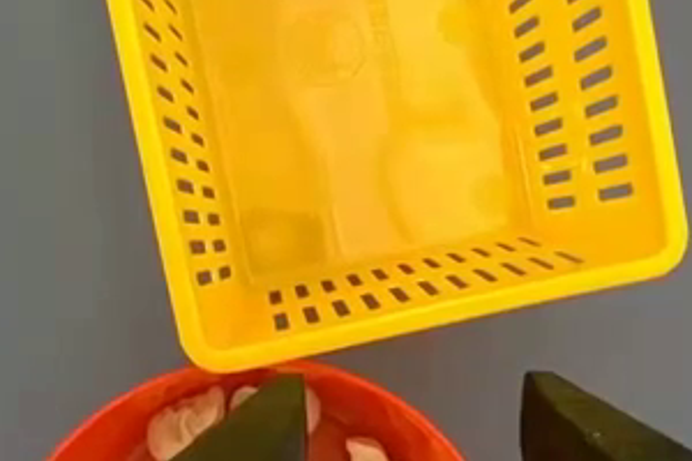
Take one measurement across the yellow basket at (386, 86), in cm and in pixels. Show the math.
Physical span ≈ 11.4 cm
Edges: (134, 129), (655, 25)
Span in pixels = √((655 - 134)² + (129 - 25)²) = 531 px
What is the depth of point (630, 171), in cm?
17.2
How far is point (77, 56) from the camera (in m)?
0.21
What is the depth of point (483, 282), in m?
0.17
